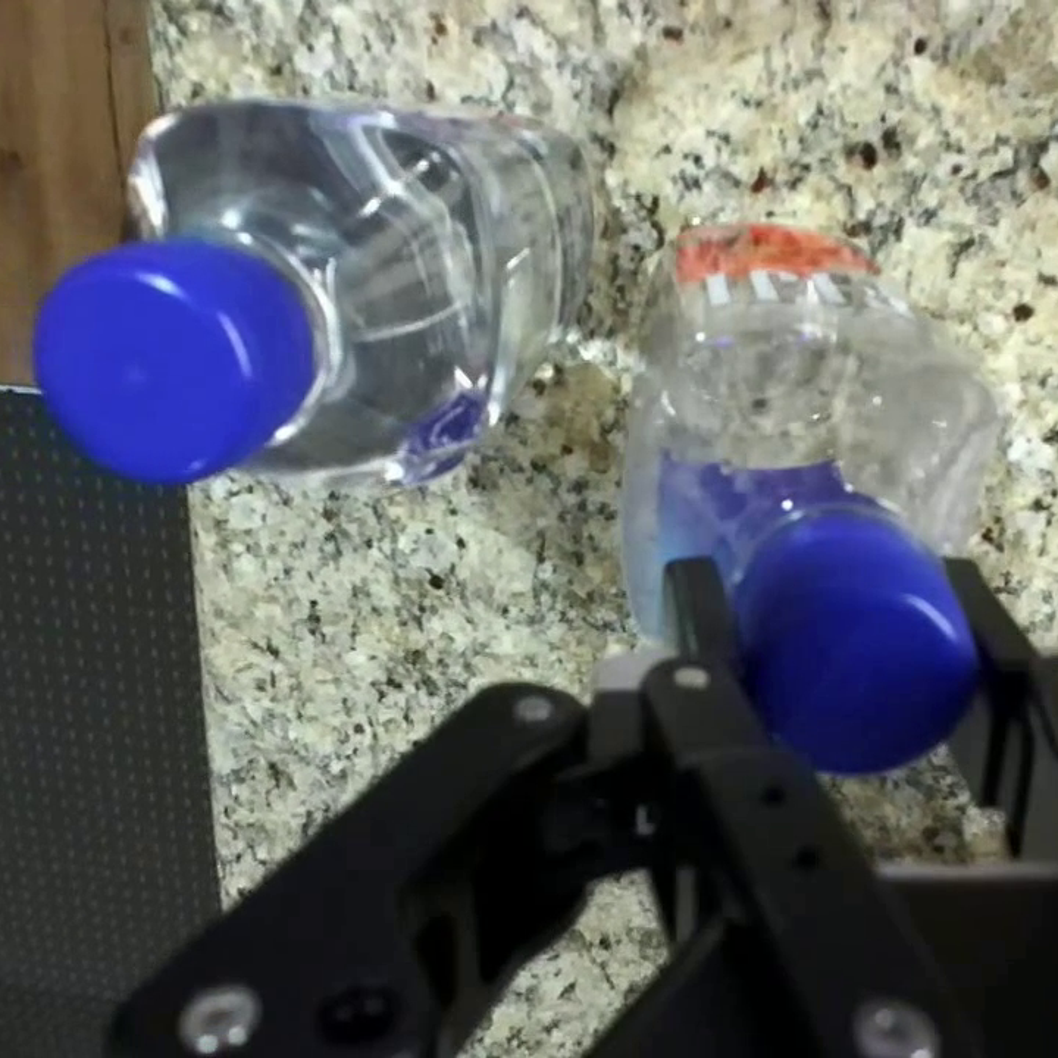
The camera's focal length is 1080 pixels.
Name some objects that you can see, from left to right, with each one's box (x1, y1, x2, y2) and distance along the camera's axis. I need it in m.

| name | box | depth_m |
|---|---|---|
| clear plastic bottle | [35, 100, 594, 486] | 0.153 |
| clear plastic bottle | [622, 225, 999, 773] | 0.169 |

